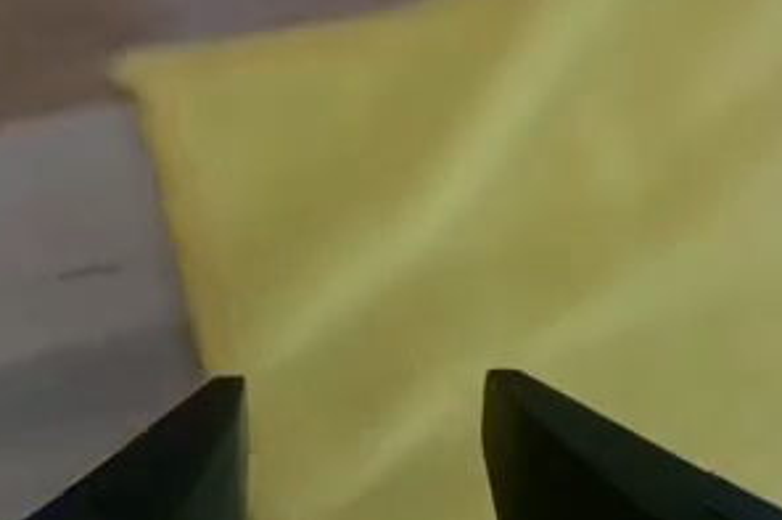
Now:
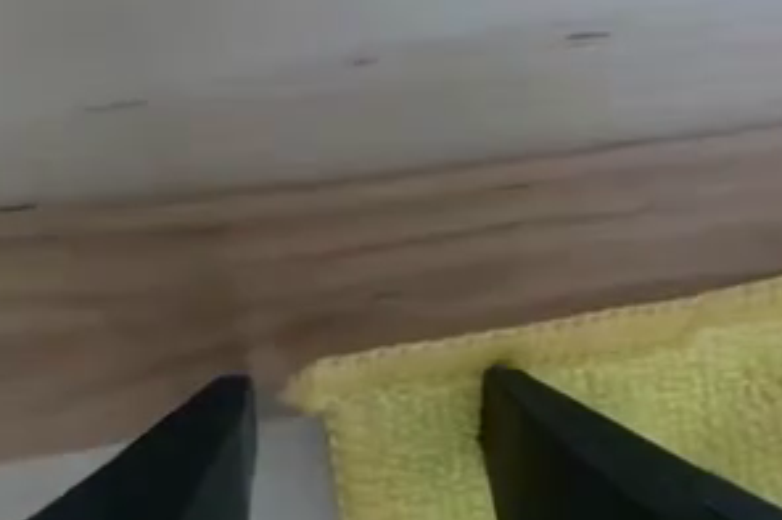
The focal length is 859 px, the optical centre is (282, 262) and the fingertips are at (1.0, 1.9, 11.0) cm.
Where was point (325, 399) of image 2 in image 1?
[132, 84]
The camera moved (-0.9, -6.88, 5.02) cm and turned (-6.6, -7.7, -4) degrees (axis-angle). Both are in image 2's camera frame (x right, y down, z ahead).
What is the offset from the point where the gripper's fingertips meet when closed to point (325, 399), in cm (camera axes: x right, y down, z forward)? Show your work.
Same point in image 1: (132, 84)
Lens distortion: small
Without the rotation = (132, 84) rotated by (6.6, 7.7, 4) degrees = (263, -25)
Parallax in y = -25 - 399 = -424 px
Pixels from centre = -25 - 262 = -287 px
Depth = (focal length * move down - pixels from centre * move ahead) / parallax = (859 * (-6.88) - (-287) * 5.02) / (-424) = (-5909.92 - (-1440.74)) / (-424) = -4469.18 / (-424) = 10.5 cm
Right of the camera = (x - centre x) * depth / focal length = (325 - 282) * 10.5 / 859 = 0.5 cm
Down from the camera = (y - centre y) * depth / focal length = (399 - 262) * 10.5 / 859 = 1.7 cm
From the fingertips = (right, down, depth) - fingertips = (0.5, 1.7, 10.5) - (1.0, 1.9, 11.0) = (-0.5, -0.2, -0.5) cm
Between the fingers? yes
